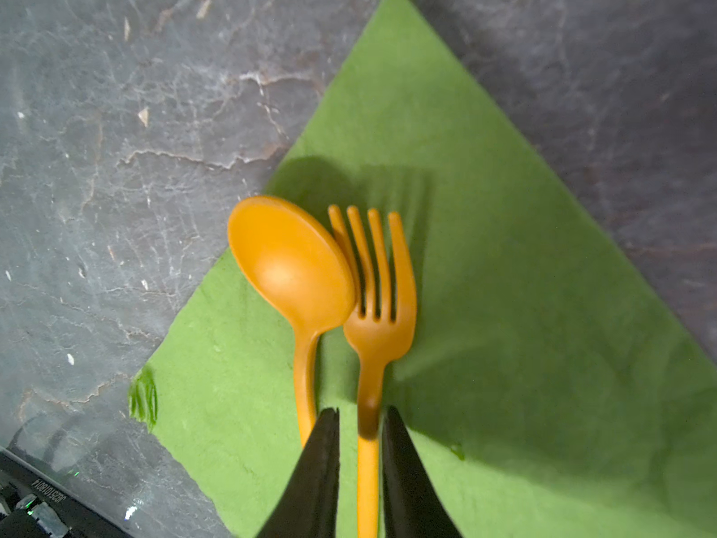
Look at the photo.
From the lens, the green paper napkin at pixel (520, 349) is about 80 millimetres away.
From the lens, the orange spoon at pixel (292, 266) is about 88 millimetres away.
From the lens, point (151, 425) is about 166 millimetres away.
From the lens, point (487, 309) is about 80 millimetres away.
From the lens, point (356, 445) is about 113 millimetres away.
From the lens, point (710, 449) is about 71 millimetres away.
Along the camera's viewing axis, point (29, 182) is 145 millimetres out.
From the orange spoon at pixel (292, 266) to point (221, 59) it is 61 millimetres.
